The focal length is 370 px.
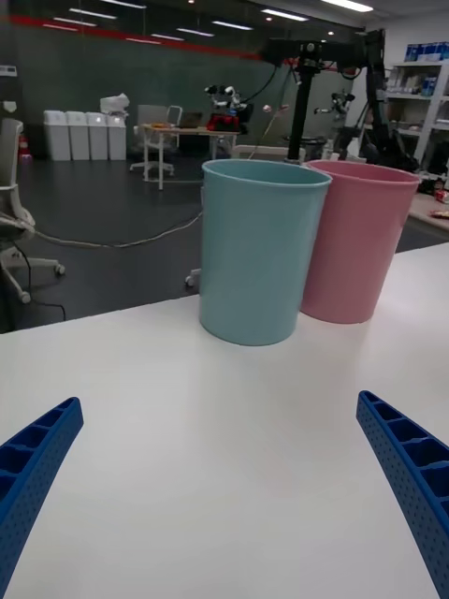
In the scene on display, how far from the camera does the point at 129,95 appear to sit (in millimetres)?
6290

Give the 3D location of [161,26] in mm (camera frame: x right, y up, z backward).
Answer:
(-1026, 4612, -6099)

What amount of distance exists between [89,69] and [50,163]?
1.71 metres

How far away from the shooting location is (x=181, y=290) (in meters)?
2.43

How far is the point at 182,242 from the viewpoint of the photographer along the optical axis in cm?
323.2

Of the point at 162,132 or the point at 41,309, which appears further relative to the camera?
the point at 162,132

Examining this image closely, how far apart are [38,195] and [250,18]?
516.0cm

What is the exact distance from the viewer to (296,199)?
41.0cm

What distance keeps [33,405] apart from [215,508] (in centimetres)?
21.8

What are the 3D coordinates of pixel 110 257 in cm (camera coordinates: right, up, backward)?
(-87.2, 33.9, -286.5)

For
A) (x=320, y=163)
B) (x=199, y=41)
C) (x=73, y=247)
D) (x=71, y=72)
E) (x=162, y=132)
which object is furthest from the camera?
(x=199, y=41)

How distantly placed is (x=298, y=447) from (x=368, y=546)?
0.323 feet

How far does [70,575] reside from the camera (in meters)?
0.25

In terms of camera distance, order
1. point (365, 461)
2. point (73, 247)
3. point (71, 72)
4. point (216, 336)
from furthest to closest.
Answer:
point (71, 72), point (73, 247), point (216, 336), point (365, 461)

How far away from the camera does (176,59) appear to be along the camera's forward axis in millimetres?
6377

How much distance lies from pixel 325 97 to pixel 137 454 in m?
8.28

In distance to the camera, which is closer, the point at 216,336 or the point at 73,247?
the point at 216,336

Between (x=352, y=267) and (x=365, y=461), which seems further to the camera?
(x=352, y=267)

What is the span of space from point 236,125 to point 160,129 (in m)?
1.07

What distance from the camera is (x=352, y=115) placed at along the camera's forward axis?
7101 millimetres

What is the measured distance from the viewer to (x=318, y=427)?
38.3 centimetres

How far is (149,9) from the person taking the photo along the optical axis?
19.484 ft

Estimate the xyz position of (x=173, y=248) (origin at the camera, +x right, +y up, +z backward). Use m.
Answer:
(-0.413, 0.445, -3.103)
